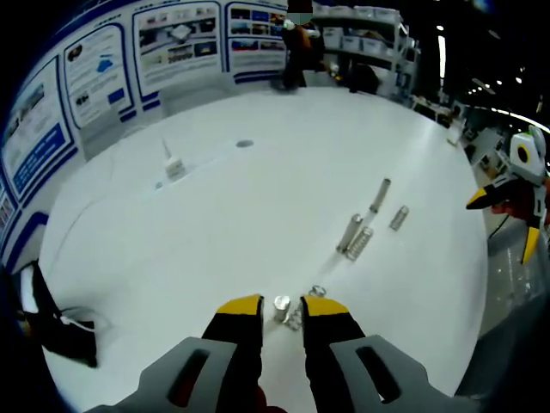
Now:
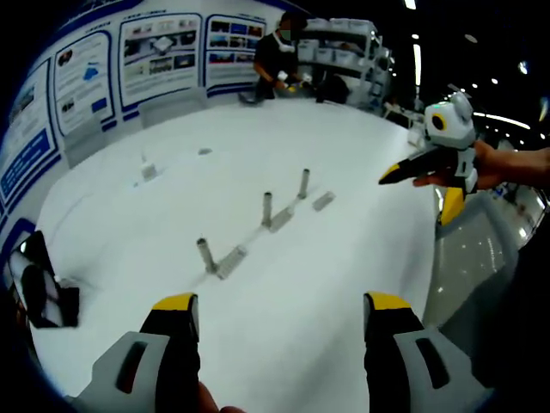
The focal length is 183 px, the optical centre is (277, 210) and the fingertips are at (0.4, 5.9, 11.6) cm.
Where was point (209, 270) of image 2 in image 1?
[277, 319]
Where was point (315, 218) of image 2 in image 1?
[394, 240]
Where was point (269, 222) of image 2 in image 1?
[347, 247]
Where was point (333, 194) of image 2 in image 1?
[406, 209]
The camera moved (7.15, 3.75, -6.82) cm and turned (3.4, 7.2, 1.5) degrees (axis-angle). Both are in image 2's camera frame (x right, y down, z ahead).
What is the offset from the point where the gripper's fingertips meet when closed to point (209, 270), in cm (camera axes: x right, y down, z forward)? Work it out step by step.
Same point in image 1: (277, 319)
Lens distortion: too large to triangulate
Estimated depth ≈ 21.2 cm
Right of the camera ≈ -8.7 cm
Down from the camera ≈ 7.6 cm
From the fingertips = (right, down, depth) - fingertips = (-8.7, 7.6, 21.2) - (0.4, 5.9, 11.6) = (-9.1, 1.7, 9.6) cm
Is that point where the fingertips would close? no
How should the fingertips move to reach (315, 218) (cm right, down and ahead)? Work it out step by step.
Same point in image 1: (394, 240)
Lens distortion: too large to triangulate
Estimated depth ≈ 30.2 cm
Right of the camera ≈ 6.4 cm
Down from the camera ≈ 1.2 cm
From the fingertips = (right, down, depth) - fingertips = (6.4, 1.2, 30.2) - (0.4, 5.9, 11.6) = (6.0, -4.7, 18.6) cm
Is that point where the fingertips would close? no
